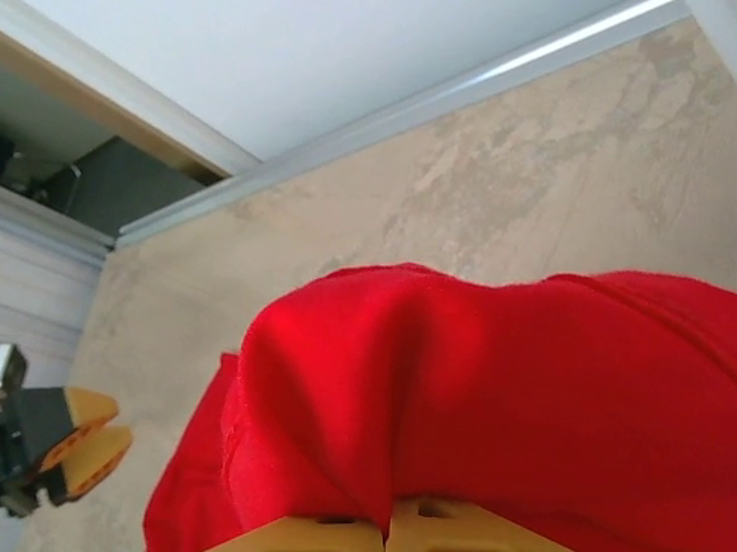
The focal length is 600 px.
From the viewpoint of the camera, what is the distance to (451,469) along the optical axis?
85 millimetres

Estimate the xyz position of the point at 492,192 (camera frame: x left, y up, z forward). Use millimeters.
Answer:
(-93, 62, 444)

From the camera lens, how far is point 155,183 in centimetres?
290.0

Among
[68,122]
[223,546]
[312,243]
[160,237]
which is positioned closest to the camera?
[223,546]

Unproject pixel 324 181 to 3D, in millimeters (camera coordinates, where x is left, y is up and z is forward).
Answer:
(43, 93, 593)

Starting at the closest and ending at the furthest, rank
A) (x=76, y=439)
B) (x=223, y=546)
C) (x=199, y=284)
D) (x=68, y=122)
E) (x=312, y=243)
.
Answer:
(x=223, y=546) → (x=76, y=439) → (x=312, y=243) → (x=199, y=284) → (x=68, y=122)

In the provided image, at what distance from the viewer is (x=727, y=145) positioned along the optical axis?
339 mm

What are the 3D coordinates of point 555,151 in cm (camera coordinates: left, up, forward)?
(-13.3, 8.8, 42.0)

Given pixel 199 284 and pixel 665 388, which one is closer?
pixel 665 388

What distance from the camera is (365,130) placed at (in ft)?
1.914

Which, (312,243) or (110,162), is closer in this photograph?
(312,243)

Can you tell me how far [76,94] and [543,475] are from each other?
768 millimetres

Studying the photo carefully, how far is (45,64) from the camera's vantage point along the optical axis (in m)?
0.678

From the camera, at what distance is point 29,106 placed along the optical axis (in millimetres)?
3227

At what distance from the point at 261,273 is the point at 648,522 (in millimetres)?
528

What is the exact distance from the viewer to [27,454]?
1.354ft

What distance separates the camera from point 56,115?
3.276 m

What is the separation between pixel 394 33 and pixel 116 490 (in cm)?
54.5

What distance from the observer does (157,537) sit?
1.715 ft

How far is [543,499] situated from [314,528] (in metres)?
0.039

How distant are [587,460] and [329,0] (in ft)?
1.757

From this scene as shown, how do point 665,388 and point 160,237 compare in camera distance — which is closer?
point 665,388

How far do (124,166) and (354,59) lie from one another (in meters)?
2.993
